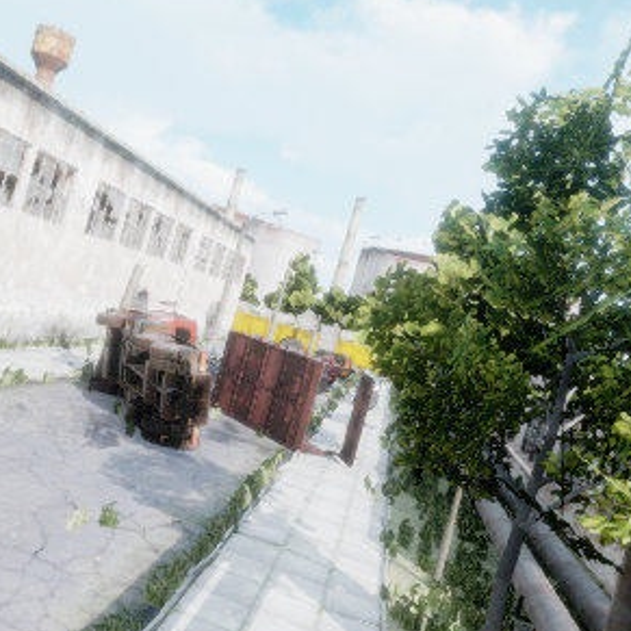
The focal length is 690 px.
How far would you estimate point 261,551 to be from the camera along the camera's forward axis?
44.3 feet

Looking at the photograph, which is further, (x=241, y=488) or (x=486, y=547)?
(x=486, y=547)

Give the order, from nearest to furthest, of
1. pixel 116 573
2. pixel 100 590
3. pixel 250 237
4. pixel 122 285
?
1. pixel 100 590
2. pixel 116 573
3. pixel 122 285
4. pixel 250 237

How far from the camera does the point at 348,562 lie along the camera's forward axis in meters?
14.5

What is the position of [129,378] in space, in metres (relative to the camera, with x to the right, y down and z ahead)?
(-6.33, 2.09, 22.73)

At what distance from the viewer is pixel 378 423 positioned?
1475 inches

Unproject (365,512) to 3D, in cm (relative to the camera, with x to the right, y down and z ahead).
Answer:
(117, 513, 1878)

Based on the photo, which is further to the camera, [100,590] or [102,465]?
[102,465]

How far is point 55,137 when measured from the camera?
26.3 meters

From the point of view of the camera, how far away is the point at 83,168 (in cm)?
2922

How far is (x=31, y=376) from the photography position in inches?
873

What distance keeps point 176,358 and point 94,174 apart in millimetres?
15227

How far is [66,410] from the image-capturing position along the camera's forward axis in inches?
772

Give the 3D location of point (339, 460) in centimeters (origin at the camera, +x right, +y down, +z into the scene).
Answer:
(66, 498, 2460)

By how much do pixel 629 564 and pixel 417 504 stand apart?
41.3 ft

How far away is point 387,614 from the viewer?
12512 millimetres

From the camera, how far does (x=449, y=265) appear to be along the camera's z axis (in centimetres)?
2263

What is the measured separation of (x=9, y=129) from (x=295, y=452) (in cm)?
1500

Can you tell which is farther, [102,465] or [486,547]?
[486,547]

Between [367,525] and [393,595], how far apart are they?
412cm

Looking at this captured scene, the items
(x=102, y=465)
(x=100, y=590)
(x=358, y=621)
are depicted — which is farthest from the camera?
(x=102, y=465)

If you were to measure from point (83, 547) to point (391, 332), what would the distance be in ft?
20.4

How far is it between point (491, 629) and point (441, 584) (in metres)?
4.41
